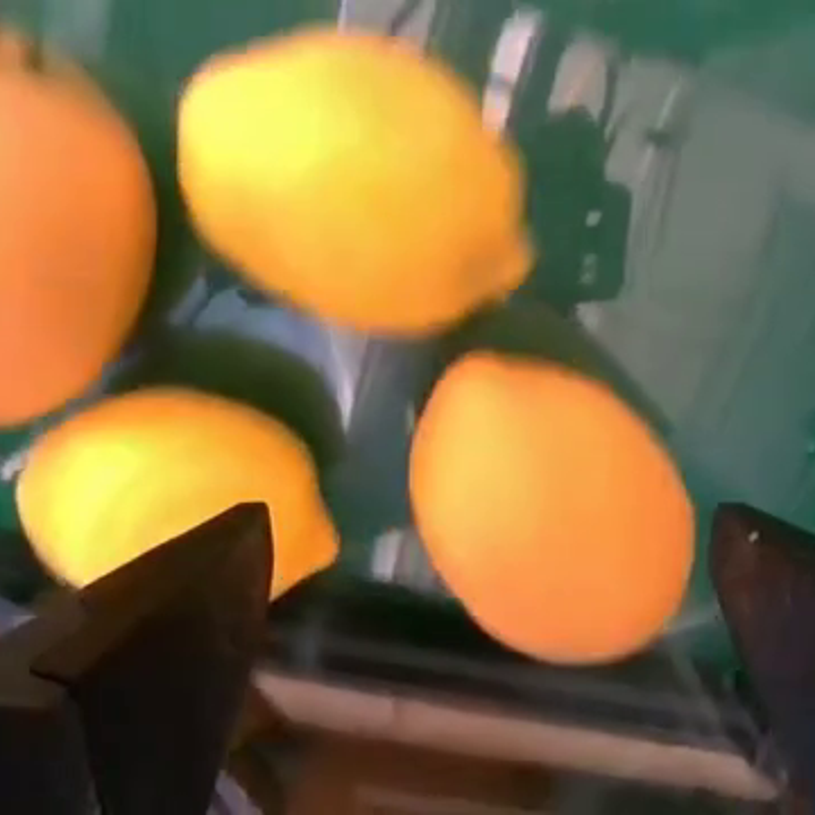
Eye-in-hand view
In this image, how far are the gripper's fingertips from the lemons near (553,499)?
39mm.
